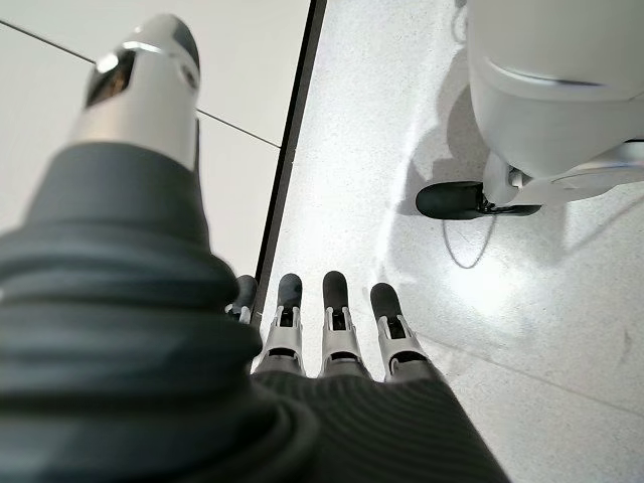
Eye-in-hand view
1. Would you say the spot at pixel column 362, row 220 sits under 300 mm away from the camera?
No.
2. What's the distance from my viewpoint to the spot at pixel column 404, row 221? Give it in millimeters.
About 639 mm.
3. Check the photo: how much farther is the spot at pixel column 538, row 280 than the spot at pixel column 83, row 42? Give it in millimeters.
About 210 mm.
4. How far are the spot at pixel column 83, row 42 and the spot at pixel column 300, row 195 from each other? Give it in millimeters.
About 469 mm.
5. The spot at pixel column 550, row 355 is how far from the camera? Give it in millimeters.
About 537 mm.
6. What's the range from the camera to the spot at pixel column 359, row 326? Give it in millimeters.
About 672 mm.
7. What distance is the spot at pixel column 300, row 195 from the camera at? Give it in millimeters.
About 730 mm.
